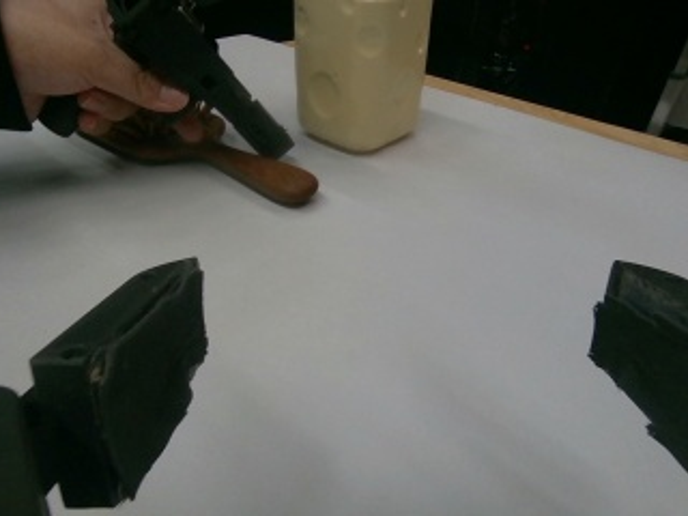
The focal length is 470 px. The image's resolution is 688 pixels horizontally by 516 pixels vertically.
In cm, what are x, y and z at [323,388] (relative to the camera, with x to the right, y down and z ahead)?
(-0.8, 5.3, 19.1)

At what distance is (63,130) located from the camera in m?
0.294

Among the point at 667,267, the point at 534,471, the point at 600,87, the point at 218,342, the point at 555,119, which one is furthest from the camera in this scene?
the point at 600,87

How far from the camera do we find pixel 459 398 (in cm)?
18.7

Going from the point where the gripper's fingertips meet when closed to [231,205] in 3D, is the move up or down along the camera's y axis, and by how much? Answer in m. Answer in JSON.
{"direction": "up", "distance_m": 0.040}

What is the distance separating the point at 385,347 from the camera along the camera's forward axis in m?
0.208

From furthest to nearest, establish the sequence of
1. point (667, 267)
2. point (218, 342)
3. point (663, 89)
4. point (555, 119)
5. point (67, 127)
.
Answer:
point (663, 89)
point (555, 119)
point (67, 127)
point (667, 267)
point (218, 342)

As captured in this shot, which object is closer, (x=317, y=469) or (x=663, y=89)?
(x=317, y=469)

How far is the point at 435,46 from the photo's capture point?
164.4cm

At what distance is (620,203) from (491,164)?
0.305 feet

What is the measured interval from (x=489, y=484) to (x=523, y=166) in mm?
260

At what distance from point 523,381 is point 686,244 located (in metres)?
0.167

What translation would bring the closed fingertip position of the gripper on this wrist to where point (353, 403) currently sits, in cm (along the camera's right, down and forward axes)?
(-0.7, 5.1, 7.2)

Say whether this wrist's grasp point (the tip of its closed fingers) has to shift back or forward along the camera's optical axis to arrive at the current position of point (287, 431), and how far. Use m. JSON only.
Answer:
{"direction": "forward", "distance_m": 0.062}

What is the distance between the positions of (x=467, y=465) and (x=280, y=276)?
129 millimetres

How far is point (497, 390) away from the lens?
0.625 ft

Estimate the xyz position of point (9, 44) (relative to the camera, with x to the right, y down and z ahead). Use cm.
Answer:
(-17.9, -11.5, 25.2)

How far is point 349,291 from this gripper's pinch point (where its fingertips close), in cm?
12.6

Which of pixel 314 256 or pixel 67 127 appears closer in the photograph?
pixel 314 256

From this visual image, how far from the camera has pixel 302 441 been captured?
0.561 feet

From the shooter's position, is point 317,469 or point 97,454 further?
point 317,469

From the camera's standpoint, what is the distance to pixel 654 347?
0.074 meters

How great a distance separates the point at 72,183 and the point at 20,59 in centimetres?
8.6

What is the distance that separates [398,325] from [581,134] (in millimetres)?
301

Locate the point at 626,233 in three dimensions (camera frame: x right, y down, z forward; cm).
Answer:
(17.5, -1.5, 28.4)

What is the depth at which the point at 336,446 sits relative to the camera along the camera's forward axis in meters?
0.170

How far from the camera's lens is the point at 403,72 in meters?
0.338
